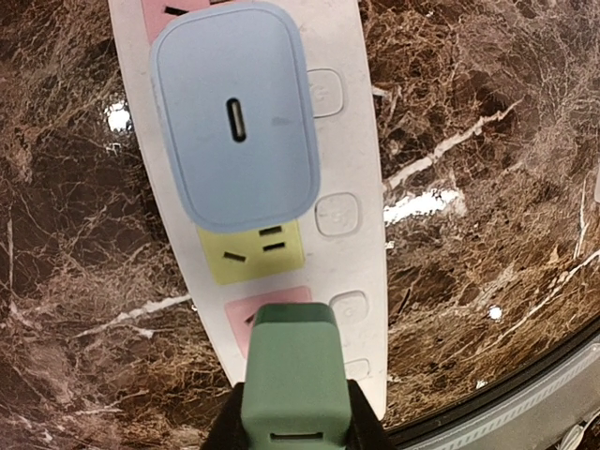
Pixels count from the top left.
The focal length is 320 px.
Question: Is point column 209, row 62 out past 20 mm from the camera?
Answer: Yep.

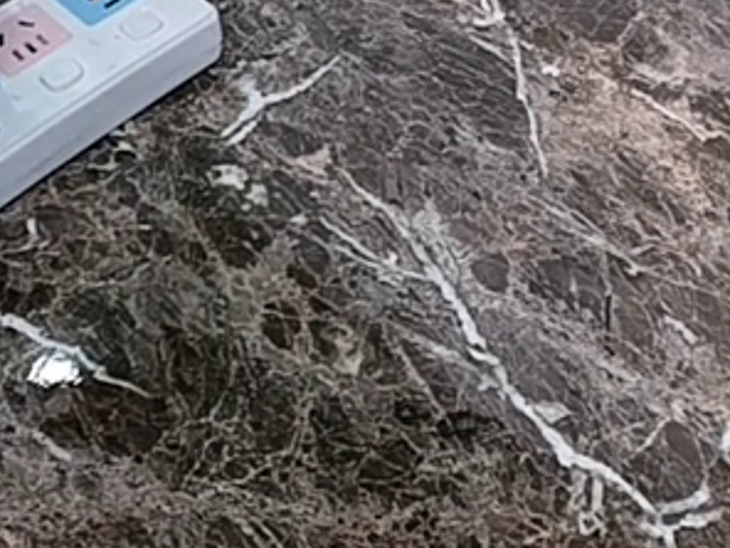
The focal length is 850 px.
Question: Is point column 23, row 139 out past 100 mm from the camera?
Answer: Yep.

